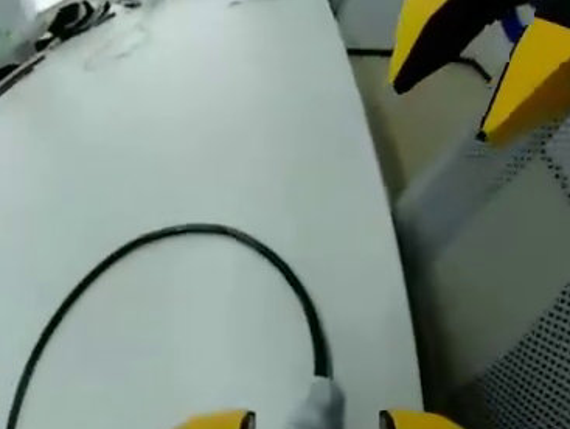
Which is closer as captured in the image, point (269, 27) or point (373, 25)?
point (269, 27)

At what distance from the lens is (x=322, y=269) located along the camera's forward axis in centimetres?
19.9

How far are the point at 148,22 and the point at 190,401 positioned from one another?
36.16 inches

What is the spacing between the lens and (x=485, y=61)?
184.6cm

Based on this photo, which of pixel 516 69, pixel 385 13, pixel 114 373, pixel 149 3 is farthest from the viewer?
pixel 385 13

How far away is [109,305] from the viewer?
199mm

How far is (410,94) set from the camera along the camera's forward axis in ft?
5.741

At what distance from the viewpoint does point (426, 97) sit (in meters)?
1.726

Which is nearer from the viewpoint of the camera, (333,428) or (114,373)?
(333,428)

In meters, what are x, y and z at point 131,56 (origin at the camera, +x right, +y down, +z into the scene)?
(-0.300, -0.314, 0.539)

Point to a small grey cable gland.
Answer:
(314,409)

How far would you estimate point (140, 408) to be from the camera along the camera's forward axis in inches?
5.99

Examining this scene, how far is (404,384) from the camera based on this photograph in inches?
5.80

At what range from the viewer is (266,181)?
0.839ft

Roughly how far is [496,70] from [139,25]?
6.874 ft

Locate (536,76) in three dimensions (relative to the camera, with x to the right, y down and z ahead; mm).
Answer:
(69, -43, 68)

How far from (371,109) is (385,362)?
1.689m

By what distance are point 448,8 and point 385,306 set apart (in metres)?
0.157
